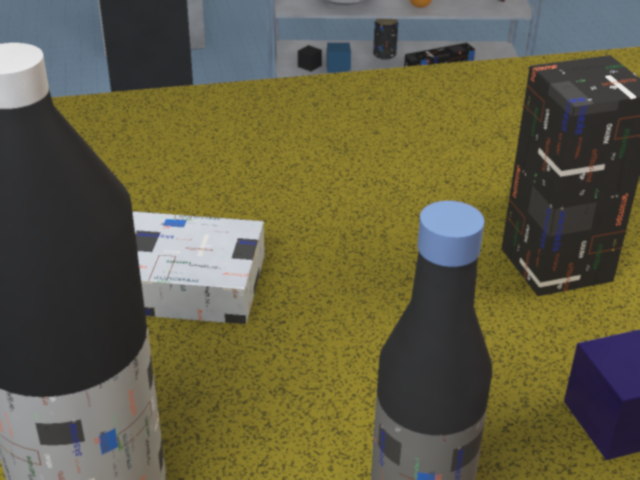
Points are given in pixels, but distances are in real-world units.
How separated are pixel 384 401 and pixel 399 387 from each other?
20mm

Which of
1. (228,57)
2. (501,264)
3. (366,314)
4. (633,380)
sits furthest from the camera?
(228,57)

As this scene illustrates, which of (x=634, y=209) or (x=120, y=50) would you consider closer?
(x=634, y=209)

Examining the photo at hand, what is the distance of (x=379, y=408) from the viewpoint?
51.2 cm

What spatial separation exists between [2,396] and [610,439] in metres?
0.381

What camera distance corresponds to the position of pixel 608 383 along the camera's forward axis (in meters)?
0.609

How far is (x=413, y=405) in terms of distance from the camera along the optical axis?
1.590ft

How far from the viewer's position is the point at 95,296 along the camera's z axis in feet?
1.430

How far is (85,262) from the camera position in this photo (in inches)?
16.63

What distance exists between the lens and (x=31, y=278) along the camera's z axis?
16.32 inches

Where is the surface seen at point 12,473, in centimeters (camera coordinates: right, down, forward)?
(-16.3, 12.4, 50.4)

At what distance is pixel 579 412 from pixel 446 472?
0.179m

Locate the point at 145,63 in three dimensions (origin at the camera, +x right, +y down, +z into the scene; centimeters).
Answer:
(-32.4, -32.8, 176.8)

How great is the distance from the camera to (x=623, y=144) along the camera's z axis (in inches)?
27.53

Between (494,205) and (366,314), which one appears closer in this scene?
(366,314)

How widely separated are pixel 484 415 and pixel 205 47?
2580mm

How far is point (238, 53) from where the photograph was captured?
9.587 feet
